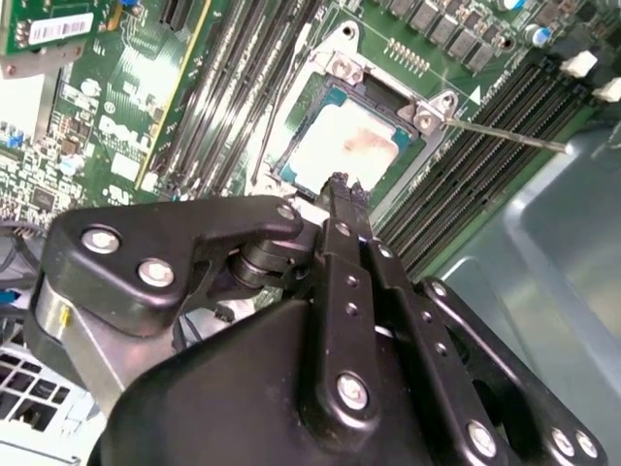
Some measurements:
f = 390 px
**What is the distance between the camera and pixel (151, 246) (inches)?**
It's roughly 2.9 in from the lens.

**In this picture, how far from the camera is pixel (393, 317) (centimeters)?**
I'd say 9.7 cm.

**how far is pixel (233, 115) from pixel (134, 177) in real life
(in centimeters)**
Estimated: 6.9 cm.

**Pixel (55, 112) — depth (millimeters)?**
Depth: 191 mm.

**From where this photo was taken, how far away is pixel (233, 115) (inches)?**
7.3 in or so.

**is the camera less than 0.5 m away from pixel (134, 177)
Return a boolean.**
true

